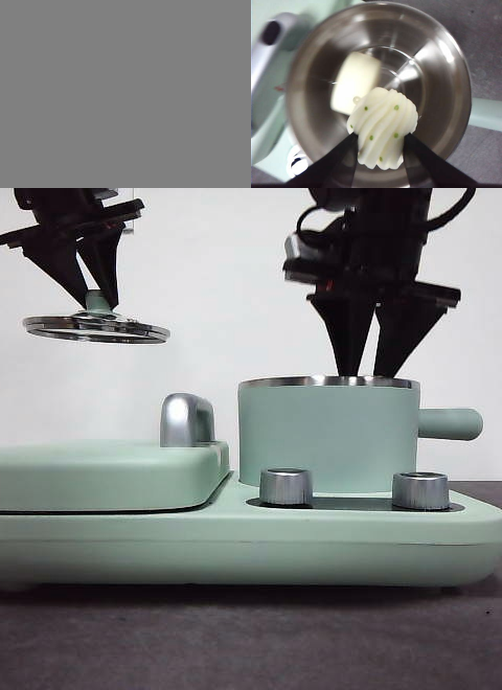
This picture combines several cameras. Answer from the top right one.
side-to-side offset of the smooth bun located at (354, 82) from fingertips
Report lengths in centimeters. Use signs: + is left. 2.3
The gripper should point straight at the ridged bun located at (382, 133). How far must it move in each in-plane direction? Report lengths in centimeters. Positive means left and up. (-0.1, 1.3)
10 cm forward along the gripper axis — would that still leave it short of the smooth bun located at (354, 82)? No.
